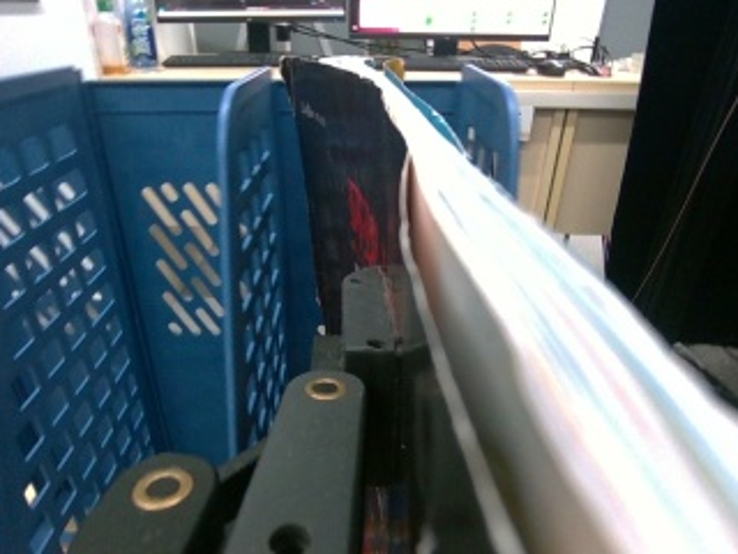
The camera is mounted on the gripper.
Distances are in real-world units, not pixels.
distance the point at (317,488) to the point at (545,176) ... 140 centimeters.
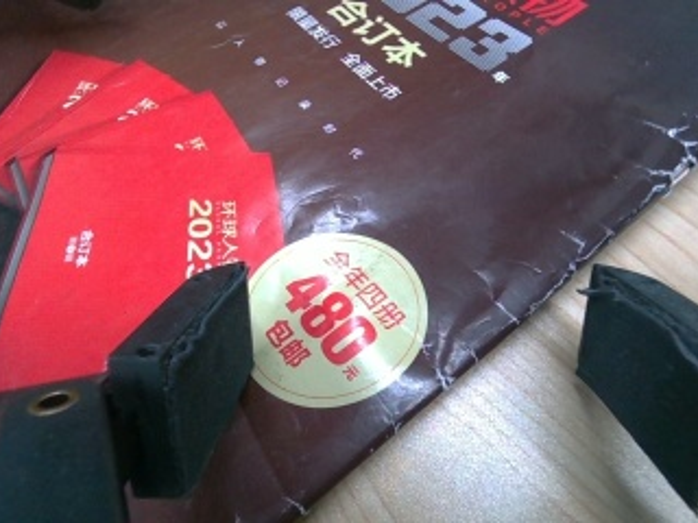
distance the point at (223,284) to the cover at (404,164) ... 7 centimeters.
